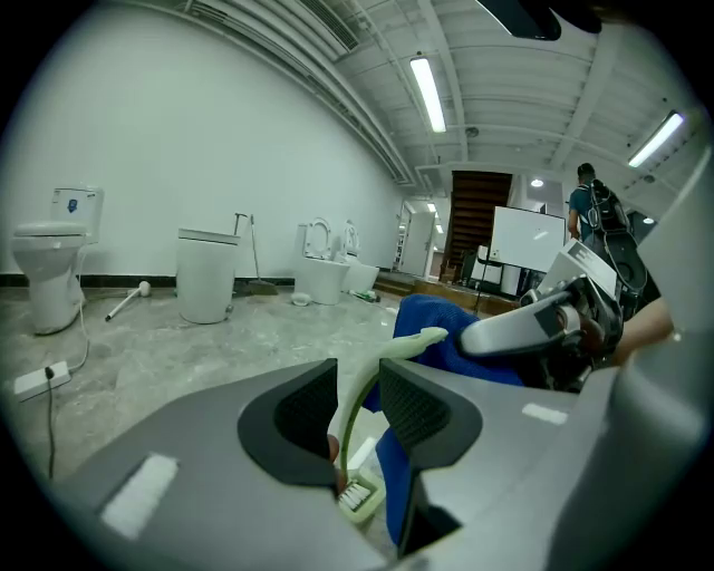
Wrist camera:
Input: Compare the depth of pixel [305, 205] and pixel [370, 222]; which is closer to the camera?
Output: Pixel [305, 205].
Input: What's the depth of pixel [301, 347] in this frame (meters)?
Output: ~0.7 m.
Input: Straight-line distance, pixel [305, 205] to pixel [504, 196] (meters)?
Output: ~3.6 m.
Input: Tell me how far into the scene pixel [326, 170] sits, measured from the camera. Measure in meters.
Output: ~1.9 m.
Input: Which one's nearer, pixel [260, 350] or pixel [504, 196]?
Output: Pixel [260, 350].
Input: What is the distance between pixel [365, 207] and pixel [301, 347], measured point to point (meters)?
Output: ~2.5 m.
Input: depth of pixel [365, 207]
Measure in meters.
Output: ~2.7 m.
